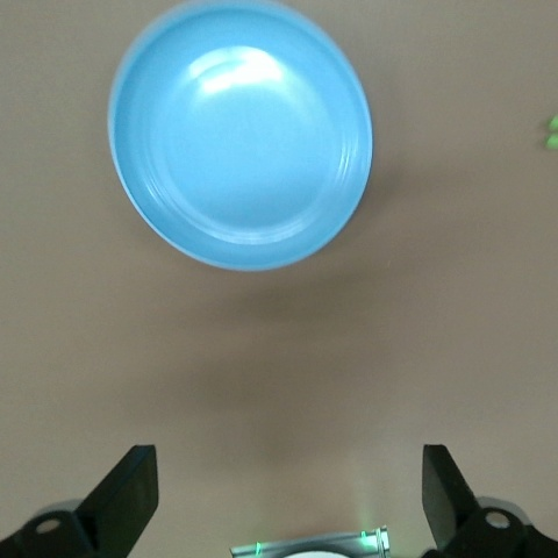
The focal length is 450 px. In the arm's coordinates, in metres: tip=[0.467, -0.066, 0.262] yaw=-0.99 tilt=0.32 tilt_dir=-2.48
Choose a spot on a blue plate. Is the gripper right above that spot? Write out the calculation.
Blue plate: pixel (242, 136)
Where the gripper would land: (298, 248)
Offset right in the image ≈ -0.041 m
Offset up in the image ≈ 0.089 m
Image right, in the arm's axes = (cos(yaw), sin(yaw)) = (cos(-0.99), sin(-0.99)) = (0.549, -0.836)
Image up, in the arm's axes = (-sin(yaw), cos(yaw)) = (0.836, 0.549)
Move = offset right × image right + offset up × image up = -0.041 × (0.549, -0.836) + 0.089 × (0.836, 0.549) = (0.052, 0.083) m
Target = tip + move = (0.467, -0.066) + (0.052, 0.083) = (0.519, 0.017) m
Length of the move = √(0.052² + 0.083²) = 0.098 m
Lined up (within 0.02 m)? 0.098 ≥ 0.02, so no
